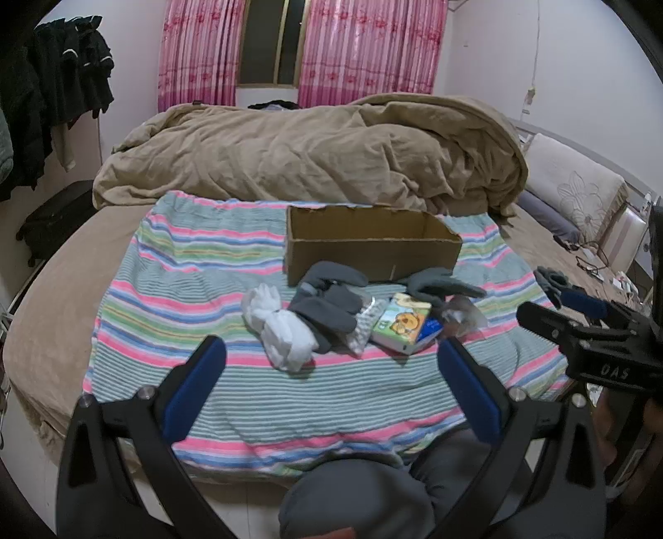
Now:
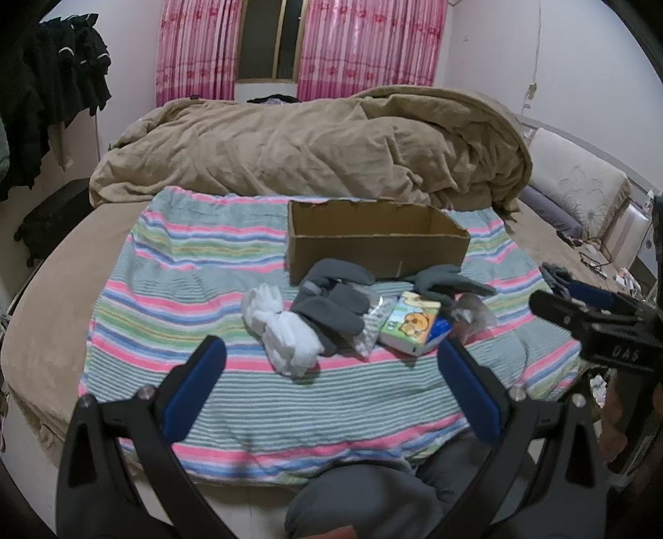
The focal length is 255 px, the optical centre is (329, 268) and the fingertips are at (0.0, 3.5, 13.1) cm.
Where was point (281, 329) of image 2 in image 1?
[279, 327]
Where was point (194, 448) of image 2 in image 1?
[195, 439]
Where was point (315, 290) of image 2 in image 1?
[312, 291]
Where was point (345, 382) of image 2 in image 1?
[338, 377]
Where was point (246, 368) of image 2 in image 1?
[245, 363]
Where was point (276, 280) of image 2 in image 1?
[275, 281]
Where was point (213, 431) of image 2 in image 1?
[213, 423]
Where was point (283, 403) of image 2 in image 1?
[279, 396]
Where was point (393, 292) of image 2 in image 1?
[385, 294]
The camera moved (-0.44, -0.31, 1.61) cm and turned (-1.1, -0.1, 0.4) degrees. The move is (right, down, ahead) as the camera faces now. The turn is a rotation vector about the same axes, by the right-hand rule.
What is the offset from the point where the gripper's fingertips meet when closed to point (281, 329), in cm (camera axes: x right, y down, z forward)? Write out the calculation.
In image 1: (279, 327)
Lens distortion: small
With the camera's turn undone = (279, 327) rotated by (1.1, 0.1, -0.4) degrees = (280, 322)
Disparity in y = 322 - 329 = -7 px, too small to triangulate
Estimated depth ≈ 21.0 cm
Right of the camera ≈ -4.1 cm
Down from the camera ≈ 5.2 cm
Offset = (right, down, depth) - fingertips = (-4.1, 5.2, 21.0) - (0.0, 3.5, 13.1) = (-4.1, 1.7, 7.9) cm
Is that point where the fingertips would close? no
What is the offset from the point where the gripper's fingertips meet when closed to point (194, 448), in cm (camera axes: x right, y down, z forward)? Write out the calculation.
In image 1: (195, 439)
Lens distortion: too large to triangulate
Estimated depth ≈ 15.6 cm
Right of the camera ≈ -11.7 cm
Down from the camera ≈ 15.7 cm
Offset = (right, down, depth) - fingertips = (-11.7, 15.7, 15.6) - (0.0, 3.5, 13.1) = (-11.7, 12.2, 2.5) cm
Is that point where the fingertips would close? no
